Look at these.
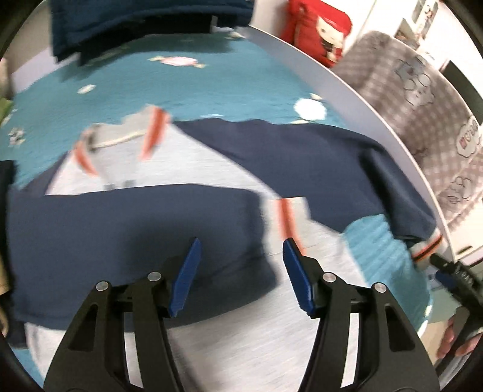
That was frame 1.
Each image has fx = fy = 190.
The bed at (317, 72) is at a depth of 35.7 centimetres.
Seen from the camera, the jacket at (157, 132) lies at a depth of 21.4 centimetres.
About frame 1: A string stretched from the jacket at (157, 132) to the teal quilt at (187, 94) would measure 13.4 centimetres.
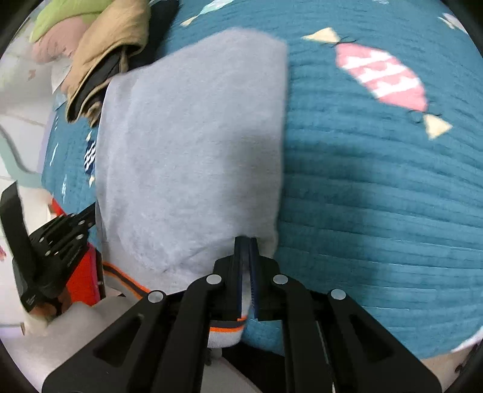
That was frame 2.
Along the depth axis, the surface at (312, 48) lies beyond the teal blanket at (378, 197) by 2.4 centimetres.
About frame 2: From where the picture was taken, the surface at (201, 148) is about 14.0 centimetres away.
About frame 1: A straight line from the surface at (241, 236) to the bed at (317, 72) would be 42.7 centimetres long.
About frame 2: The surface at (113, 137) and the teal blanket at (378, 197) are 27.7 centimetres apart.
